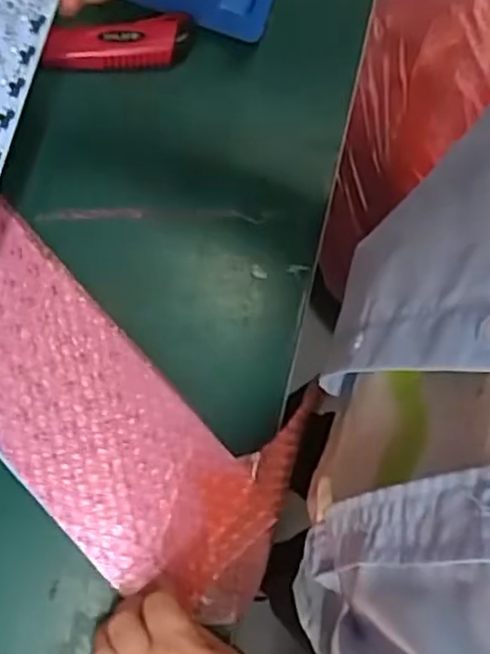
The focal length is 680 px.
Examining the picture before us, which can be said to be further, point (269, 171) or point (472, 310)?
point (269, 171)

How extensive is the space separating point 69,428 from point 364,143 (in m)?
0.856

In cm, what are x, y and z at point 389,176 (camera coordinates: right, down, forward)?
(21.7, -23.2, 111.7)

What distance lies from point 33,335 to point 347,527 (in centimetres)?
27.3

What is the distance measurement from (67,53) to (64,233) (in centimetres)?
14.8

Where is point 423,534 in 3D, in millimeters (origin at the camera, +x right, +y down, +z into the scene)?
(59, 71, 238)

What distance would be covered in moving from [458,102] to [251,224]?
0.611 m

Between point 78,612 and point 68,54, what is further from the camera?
point 68,54

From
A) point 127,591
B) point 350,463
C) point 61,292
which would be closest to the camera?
point 350,463

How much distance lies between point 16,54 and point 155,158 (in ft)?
0.612

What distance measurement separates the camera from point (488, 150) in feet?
0.865

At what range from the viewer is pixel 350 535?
29.0 cm

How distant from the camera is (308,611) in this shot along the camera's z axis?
0.546 metres

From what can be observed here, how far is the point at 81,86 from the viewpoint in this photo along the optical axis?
0.541 metres

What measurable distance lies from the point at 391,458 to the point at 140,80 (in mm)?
384

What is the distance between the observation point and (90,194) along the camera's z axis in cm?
51.6

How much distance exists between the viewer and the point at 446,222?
270 millimetres

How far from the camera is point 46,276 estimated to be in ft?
1.576

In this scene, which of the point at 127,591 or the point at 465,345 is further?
the point at 127,591

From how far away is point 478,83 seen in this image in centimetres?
102.8

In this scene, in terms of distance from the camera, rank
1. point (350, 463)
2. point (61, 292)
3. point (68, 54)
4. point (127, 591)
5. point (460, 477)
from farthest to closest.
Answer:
point (68, 54), point (61, 292), point (127, 591), point (350, 463), point (460, 477)

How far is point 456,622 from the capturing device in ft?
0.677

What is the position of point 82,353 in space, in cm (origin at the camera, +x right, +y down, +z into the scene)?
(-11.7, 1.9, 47.2)
